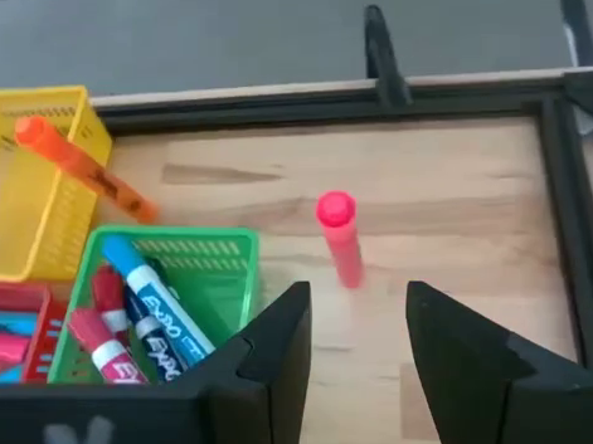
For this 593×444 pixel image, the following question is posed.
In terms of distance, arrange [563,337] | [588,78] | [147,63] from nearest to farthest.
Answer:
[563,337], [588,78], [147,63]

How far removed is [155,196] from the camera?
339 mm

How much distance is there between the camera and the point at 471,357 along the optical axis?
0.068 m

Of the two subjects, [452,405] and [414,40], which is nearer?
[452,405]

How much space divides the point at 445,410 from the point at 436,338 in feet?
0.046

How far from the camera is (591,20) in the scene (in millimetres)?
1298

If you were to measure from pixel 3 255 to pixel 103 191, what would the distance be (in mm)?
132

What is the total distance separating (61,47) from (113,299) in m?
1.876

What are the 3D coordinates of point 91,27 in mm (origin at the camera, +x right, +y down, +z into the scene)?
(-854, -815, 1746)

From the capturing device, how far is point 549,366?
59 mm

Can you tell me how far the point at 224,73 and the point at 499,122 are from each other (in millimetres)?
1364

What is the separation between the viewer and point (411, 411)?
0.244 meters

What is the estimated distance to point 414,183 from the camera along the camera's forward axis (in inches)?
11.75

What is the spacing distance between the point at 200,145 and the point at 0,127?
0.174 m

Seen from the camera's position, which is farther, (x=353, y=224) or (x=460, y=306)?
(x=353, y=224)

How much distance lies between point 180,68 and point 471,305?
1552 mm

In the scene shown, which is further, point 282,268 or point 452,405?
point 282,268

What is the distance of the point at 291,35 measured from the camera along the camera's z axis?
152.0cm

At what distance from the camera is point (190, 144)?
351 millimetres

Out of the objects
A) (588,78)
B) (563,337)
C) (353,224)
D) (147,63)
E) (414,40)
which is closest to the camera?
(353,224)

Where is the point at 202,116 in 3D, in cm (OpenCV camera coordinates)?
(-7.7, -8.7, 34.0)

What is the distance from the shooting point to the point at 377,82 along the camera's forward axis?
311mm

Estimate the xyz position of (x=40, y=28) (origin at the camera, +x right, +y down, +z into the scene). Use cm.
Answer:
(-109.0, -83.0, 180.1)
